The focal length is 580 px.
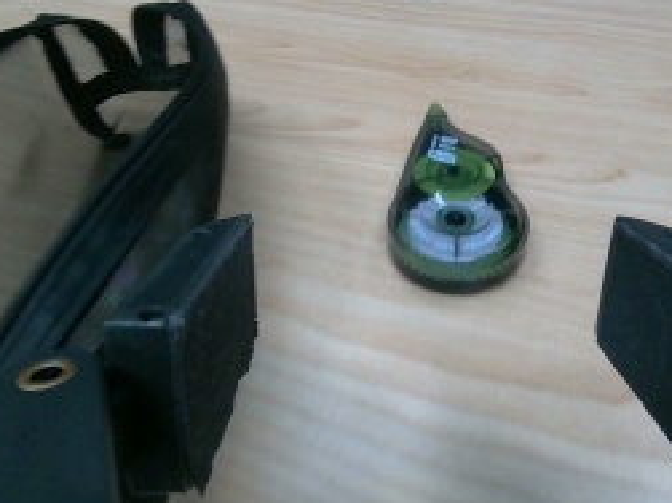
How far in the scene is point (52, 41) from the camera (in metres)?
0.238

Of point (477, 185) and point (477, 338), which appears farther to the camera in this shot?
point (477, 185)

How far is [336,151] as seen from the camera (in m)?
0.256

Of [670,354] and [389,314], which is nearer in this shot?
[670,354]

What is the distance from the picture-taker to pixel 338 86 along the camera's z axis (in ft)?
0.964

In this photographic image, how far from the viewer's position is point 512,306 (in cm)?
18.8

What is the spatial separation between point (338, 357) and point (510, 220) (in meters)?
0.074

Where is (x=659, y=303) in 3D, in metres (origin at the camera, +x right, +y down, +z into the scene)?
(0.048, 0.008, 0.083)

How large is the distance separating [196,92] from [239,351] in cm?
9.0

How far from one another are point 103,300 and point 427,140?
15.1 cm

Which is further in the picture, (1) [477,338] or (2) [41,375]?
(1) [477,338]

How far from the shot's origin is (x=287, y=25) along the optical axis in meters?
0.348

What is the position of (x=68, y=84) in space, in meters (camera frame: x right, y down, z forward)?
(-0.113, -0.071, 0.252)

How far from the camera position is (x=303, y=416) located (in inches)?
6.66

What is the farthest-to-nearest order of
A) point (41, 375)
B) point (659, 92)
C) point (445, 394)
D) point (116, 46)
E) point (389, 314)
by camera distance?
point (659, 92) > point (116, 46) > point (389, 314) > point (445, 394) > point (41, 375)

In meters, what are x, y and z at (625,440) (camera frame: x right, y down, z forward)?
(0.078, 0.051, 0.154)

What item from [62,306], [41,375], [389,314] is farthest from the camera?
[389,314]

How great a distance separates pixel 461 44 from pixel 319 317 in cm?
19.8

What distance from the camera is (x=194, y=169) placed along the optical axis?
15.0 cm

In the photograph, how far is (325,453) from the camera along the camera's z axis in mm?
161

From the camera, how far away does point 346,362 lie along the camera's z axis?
0.590ft

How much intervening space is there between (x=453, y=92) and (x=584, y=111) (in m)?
0.062

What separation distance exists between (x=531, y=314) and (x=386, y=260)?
2.08 inches
